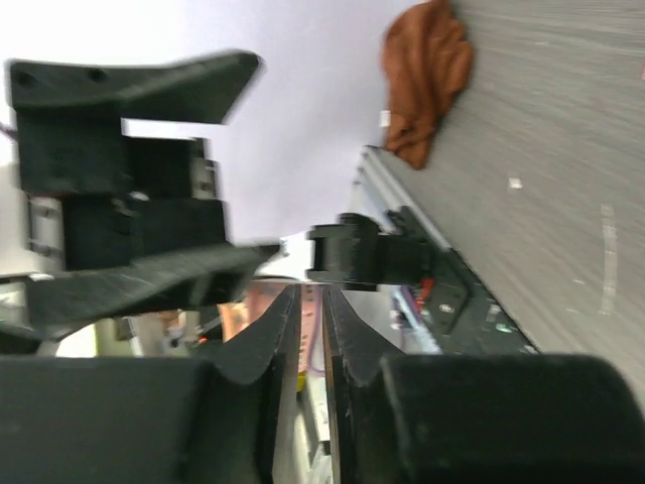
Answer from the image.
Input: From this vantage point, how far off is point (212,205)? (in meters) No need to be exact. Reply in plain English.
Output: The distance from the camera to point (212,205) is 0.22 meters.
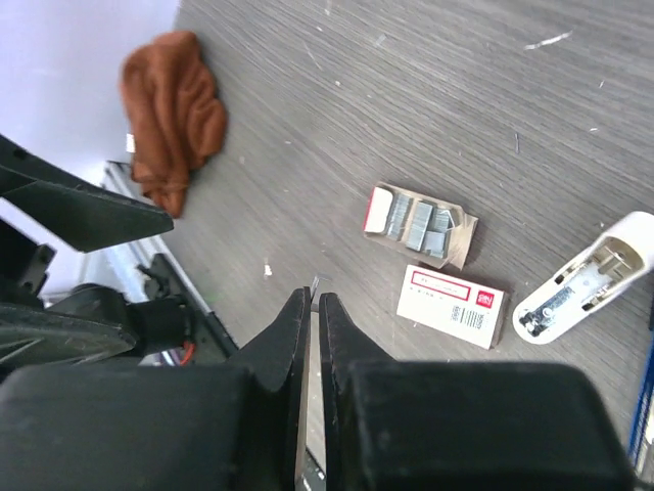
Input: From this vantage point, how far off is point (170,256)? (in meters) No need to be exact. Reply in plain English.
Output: The distance from the camera to point (170,256) is 0.53 meters.
